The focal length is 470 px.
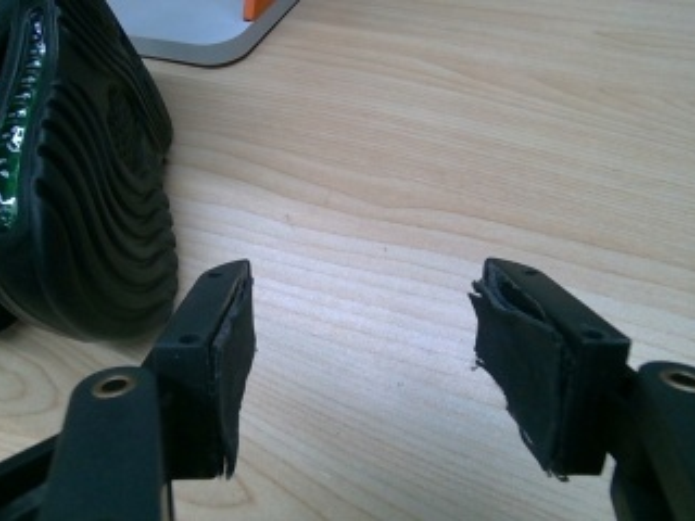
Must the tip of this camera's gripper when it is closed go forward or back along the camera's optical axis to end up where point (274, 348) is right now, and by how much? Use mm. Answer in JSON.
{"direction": "forward", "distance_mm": 52}

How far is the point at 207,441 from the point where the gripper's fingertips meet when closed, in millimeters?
53

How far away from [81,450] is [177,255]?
14.7 cm

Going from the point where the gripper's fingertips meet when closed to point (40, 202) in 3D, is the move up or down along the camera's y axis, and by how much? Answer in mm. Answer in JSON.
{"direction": "up", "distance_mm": 21}

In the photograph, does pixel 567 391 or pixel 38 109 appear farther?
pixel 38 109

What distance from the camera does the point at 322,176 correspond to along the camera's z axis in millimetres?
215

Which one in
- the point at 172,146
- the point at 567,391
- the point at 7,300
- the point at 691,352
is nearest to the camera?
the point at 567,391

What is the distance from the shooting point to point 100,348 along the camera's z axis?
167 mm

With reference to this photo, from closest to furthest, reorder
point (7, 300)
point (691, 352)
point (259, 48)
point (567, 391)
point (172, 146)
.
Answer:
point (567, 391)
point (7, 300)
point (691, 352)
point (172, 146)
point (259, 48)

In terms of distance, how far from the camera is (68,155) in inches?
5.05

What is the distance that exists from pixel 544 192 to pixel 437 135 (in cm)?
5.6

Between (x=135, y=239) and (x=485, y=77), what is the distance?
7.77 inches

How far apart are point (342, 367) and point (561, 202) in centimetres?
11.5

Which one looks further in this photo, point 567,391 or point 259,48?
point 259,48

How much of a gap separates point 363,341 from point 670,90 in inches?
8.06

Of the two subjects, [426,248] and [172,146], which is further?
[172,146]

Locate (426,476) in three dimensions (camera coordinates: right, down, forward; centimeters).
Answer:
(2.3, 6.3, 13.8)

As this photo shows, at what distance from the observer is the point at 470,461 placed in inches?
5.53

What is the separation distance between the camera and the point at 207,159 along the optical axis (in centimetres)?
22.6

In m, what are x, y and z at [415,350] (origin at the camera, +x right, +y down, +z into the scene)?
(0.023, 0.031, 0.162)

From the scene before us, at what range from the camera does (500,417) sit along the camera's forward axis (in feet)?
0.48

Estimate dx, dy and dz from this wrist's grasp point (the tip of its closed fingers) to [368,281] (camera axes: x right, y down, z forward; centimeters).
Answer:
(0.4, 0.1, 6.7)

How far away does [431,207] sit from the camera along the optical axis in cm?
20.1

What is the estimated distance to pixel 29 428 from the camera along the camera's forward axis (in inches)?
5.92

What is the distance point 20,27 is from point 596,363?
19.3 cm

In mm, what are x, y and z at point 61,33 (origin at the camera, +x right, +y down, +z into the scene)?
(-95, -75, 151)

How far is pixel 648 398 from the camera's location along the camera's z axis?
0.06 m
